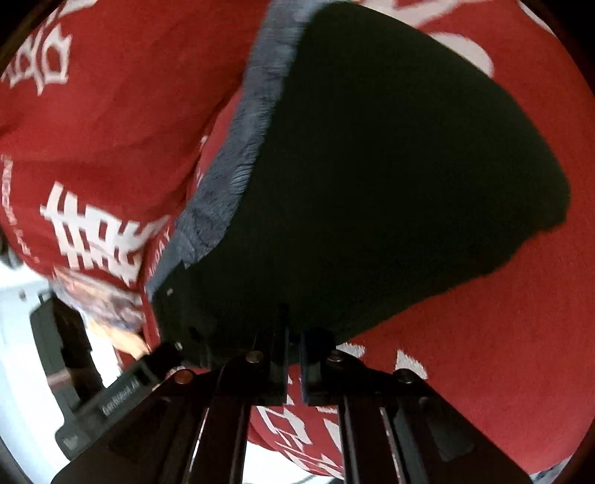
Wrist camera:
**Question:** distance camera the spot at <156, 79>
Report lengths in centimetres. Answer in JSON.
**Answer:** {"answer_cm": 16}

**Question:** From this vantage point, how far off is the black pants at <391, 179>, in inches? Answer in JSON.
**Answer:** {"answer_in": 4}

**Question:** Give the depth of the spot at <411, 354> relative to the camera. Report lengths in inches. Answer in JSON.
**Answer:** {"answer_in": 4}

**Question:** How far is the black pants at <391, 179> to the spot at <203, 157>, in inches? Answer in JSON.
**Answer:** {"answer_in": 11}

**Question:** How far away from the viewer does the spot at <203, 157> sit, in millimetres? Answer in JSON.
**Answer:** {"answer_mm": 301}

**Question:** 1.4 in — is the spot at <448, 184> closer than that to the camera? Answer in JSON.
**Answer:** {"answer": false}

